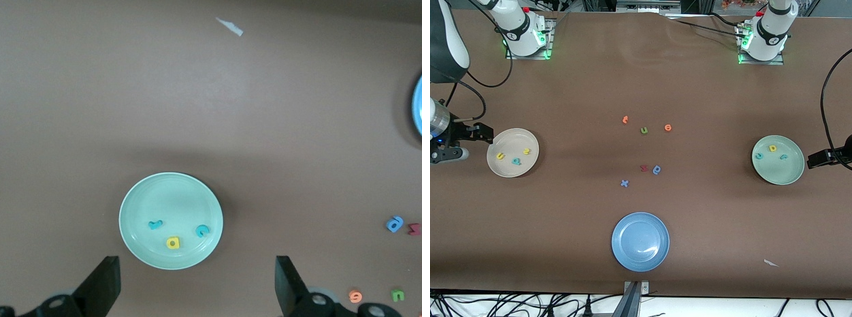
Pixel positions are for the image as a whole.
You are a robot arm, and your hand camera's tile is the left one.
Query: What's the as-the-crow-flies distance from point x=251, y=129 to point x=135, y=282 in millimeters? Format: JSON
Result: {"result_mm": 397}
Query: Please report the distance between the lens and the green plate at x=168, y=200. In millimeters, please. Format: JSON
Result: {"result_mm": 519}
Query: I wonder if point x=135, y=282 is further away from the camera than point x=60, y=8. Format: JSON
Result: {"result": true}
